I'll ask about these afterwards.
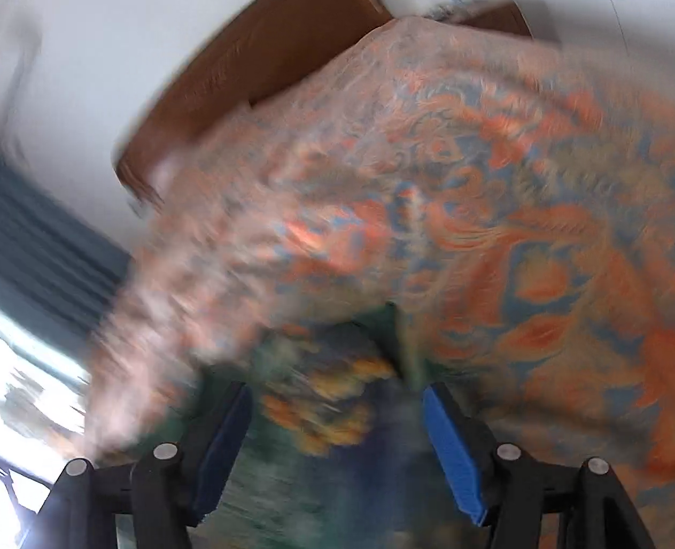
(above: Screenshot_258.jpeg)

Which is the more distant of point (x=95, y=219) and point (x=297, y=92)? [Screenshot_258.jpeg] point (x=95, y=219)
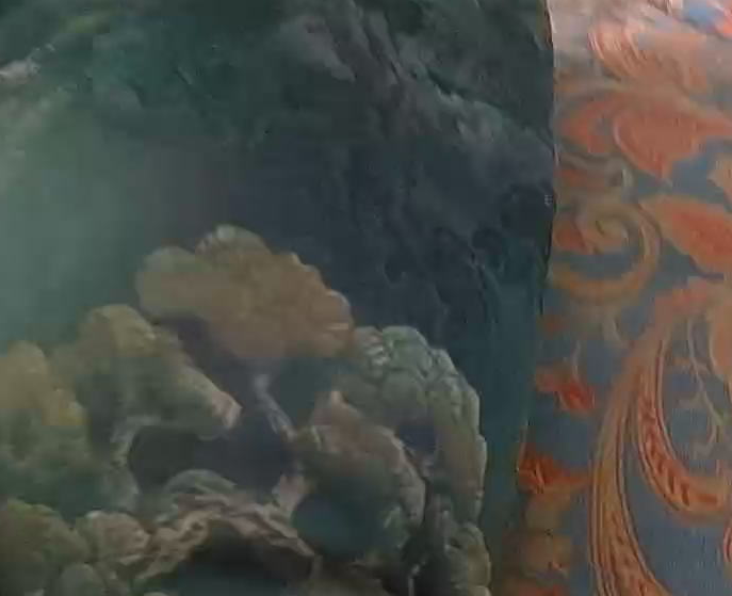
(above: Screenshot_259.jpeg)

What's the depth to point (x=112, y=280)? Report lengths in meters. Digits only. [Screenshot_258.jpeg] 2.1
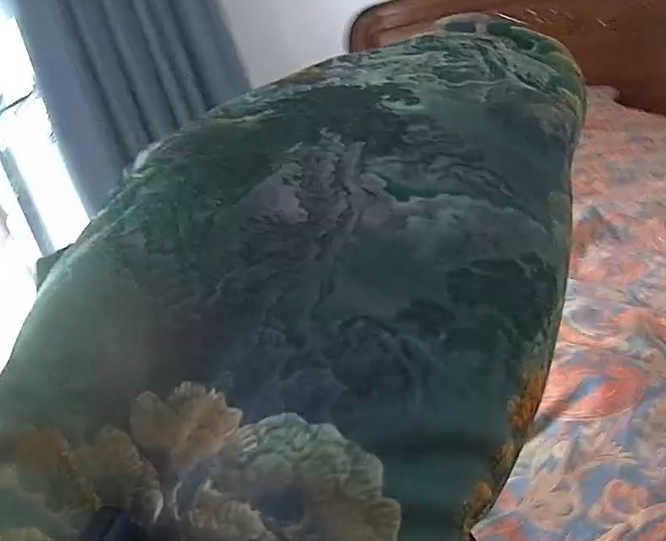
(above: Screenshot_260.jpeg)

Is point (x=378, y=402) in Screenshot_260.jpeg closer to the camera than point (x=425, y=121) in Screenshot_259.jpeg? yes
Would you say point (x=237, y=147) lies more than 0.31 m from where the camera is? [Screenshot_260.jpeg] no
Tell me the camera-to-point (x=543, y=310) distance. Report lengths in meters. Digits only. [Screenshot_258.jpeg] 0.2
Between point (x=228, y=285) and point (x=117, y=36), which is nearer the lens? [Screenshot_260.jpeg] point (x=228, y=285)
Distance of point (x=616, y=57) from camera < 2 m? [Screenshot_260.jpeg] yes
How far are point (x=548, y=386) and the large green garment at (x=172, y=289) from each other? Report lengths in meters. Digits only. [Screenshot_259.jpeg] 0.1
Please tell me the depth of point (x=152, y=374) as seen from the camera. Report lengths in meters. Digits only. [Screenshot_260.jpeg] 0.1
